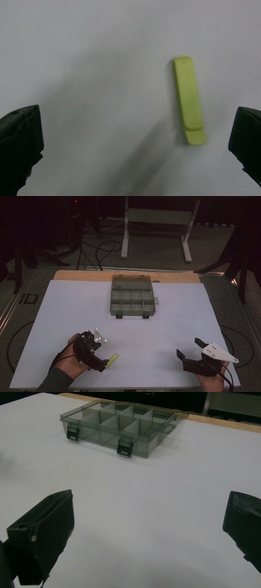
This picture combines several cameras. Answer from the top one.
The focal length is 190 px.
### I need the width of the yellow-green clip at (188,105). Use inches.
0.6 in

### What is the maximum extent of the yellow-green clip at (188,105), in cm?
6.5 cm

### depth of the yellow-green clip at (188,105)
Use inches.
5.4 in

